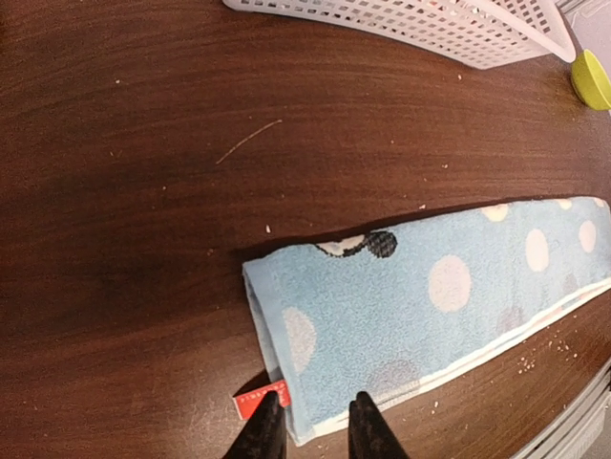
Input: Should a planner that only sees the right half of the picture be able to grasp the white perforated plastic basket at (484, 33)?
Output: Yes.
Input: Would the centre of the photo get closer to the white perforated plastic basket at (484, 33) if the white perforated plastic basket at (484, 33) were nudged slightly rightward?
Output: No.
Input: Swiping the red tag at (246, 402) toward the gripper: left or right, from the camera's view?
Output: Right.
